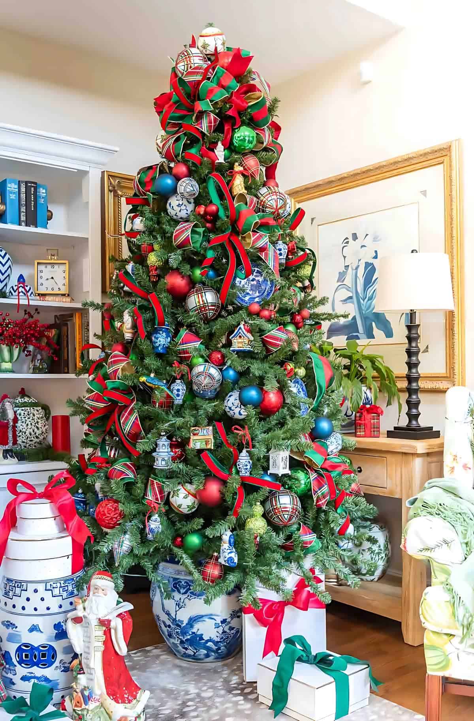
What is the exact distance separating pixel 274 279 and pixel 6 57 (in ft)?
6.38

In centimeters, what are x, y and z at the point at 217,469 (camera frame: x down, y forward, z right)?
(34, 200, -6)

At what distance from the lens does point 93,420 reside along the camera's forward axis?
2.33 metres

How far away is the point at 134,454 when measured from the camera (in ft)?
6.95

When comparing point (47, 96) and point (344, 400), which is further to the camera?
point (47, 96)

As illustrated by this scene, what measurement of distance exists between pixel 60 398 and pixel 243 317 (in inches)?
56.3

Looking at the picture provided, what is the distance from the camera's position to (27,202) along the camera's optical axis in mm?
2865

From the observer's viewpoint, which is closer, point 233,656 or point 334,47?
point 233,656

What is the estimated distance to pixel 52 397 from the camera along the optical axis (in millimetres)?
3127

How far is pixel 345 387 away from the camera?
266 cm

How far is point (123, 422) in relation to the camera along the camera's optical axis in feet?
6.92

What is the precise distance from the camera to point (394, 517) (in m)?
2.94

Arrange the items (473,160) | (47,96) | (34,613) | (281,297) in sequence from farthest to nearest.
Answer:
(47,96) > (473,160) > (281,297) > (34,613)

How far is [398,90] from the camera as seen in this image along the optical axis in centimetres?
301

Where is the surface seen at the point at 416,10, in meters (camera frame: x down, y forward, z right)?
(-1.60, 2.92, 0.82)

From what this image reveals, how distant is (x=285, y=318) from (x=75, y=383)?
1319 mm

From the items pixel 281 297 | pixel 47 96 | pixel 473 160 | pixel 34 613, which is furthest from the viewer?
pixel 47 96

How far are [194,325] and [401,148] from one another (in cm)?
153

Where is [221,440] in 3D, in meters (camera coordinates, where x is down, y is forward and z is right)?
(0.26, 2.06, -0.05)

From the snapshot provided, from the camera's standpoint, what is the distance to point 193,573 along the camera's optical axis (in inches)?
76.5

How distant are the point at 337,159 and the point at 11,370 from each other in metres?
1.94

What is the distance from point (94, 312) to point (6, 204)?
0.60 metres

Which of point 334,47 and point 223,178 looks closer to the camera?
point 223,178
